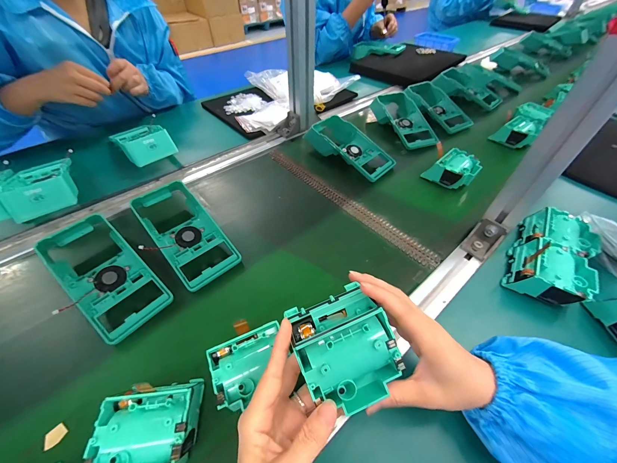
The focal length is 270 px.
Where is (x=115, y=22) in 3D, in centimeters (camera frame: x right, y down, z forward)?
(-42.0, -45.6, 58.2)

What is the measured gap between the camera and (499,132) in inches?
23.43

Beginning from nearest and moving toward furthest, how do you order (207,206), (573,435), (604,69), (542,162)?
(573,435)
(604,69)
(542,162)
(207,206)

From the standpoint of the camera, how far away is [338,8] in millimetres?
903

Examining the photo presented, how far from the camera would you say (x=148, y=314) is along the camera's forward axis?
0.319 m

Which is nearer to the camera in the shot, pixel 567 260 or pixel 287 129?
pixel 567 260

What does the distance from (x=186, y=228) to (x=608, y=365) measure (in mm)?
468

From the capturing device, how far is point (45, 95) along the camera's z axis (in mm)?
501

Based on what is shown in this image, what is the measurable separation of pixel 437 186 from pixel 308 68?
343 mm

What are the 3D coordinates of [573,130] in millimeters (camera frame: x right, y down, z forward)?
(275, -105, 278)

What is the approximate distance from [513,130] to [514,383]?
1.837 ft

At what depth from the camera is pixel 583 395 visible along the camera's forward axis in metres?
0.195

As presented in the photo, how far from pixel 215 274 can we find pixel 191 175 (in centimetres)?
24.0

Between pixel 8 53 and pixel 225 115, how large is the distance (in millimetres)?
390

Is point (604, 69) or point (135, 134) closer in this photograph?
point (604, 69)

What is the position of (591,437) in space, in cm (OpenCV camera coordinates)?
(19.7, 14.3, 18.6)

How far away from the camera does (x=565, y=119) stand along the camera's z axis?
277 millimetres

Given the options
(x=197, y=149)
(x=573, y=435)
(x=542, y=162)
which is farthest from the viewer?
(x=197, y=149)

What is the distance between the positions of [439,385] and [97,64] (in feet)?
2.781

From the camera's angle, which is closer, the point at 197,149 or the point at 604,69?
the point at 604,69

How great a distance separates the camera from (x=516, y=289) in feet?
1.096

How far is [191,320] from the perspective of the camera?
0.342 m

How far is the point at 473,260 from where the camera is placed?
377 mm
